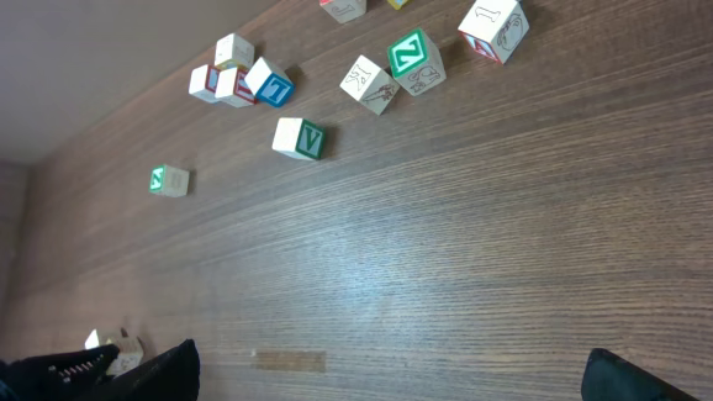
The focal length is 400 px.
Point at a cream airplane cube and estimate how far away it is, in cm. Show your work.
Location: (368, 84)
Edges: (349, 70), (390, 100)
Size in the image = sqrt((390 - 349)^2 + (100 - 70)^2) = 51 px
Actual size: about 3.9 cm
Distance from the camera = focal length * actual size / size in the image = 400 * 3.9 / 51 = 30.6 cm
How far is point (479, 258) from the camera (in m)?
0.26
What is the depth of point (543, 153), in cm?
25.3
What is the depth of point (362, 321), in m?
0.30
